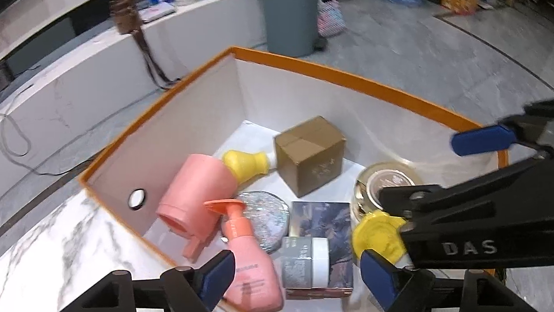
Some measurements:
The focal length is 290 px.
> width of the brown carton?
around 8.0 cm
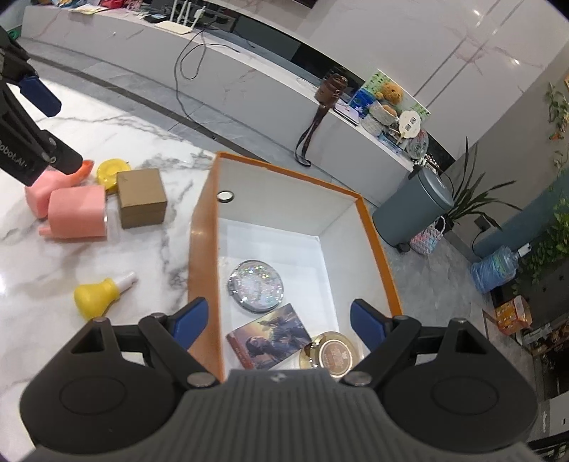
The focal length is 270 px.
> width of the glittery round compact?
around 7.1 cm
